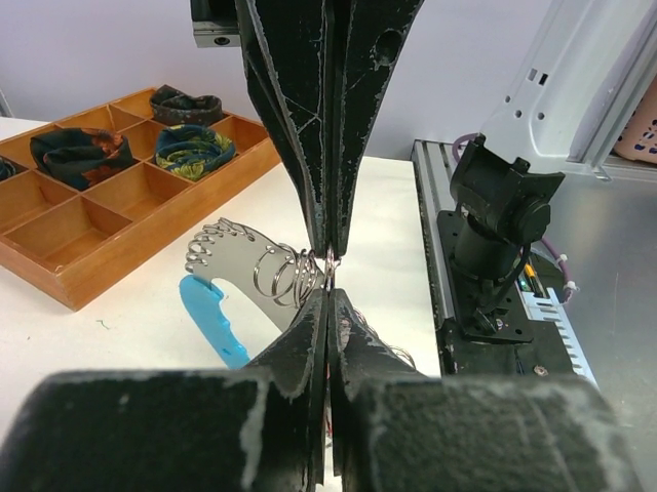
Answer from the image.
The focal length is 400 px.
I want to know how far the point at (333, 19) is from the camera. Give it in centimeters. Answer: about 10.1 cm
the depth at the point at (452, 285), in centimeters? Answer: about 41.8 cm
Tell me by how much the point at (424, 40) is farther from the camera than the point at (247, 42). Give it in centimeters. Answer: about 45.2 cm
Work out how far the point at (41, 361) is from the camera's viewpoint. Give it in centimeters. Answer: about 32.7 cm
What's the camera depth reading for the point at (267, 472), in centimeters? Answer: about 3.6 cm
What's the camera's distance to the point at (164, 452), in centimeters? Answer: about 3.0 cm
